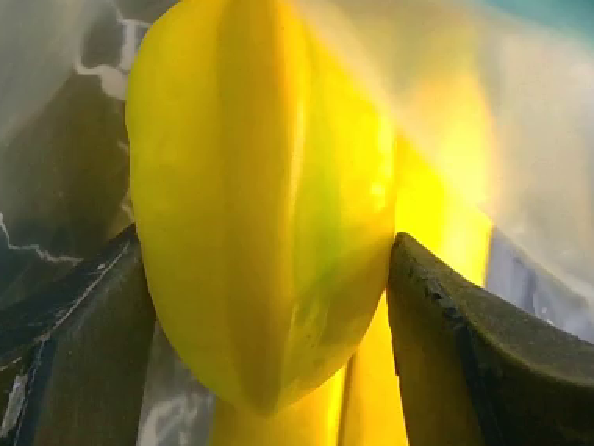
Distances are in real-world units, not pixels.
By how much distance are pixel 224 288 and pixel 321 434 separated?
0.161ft

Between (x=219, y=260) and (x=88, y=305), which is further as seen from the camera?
(x=219, y=260)

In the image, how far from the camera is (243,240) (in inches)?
4.76

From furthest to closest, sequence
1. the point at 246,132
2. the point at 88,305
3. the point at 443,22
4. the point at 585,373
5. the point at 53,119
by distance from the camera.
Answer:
the point at 443,22 > the point at 53,119 > the point at 246,132 > the point at 88,305 > the point at 585,373

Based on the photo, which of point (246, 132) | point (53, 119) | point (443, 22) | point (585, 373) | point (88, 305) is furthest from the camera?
point (443, 22)

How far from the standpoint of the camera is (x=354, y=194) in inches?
5.05

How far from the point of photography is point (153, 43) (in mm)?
129

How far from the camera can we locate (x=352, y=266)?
0.132 meters

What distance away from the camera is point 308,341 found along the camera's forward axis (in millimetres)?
128

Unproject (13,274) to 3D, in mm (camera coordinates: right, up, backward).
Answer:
(-71, -13, -152)

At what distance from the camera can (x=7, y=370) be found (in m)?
0.066

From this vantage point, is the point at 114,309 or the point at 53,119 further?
the point at 53,119

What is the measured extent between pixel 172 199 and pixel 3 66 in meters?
0.058

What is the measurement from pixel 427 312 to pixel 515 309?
0.016 m

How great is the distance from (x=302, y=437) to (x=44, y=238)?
3.19 inches

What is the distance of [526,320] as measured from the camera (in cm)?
9.2

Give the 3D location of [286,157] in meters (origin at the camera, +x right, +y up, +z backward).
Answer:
(-0.002, 0.013, -0.116)

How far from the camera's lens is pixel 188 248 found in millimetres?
127

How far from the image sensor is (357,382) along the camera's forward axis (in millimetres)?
156

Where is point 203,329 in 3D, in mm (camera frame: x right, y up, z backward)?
(-19, -22, -130)

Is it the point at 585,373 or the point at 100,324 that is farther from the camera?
the point at 100,324

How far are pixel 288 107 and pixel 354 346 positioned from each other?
0.189 feet

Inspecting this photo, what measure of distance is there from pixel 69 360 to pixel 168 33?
74 mm
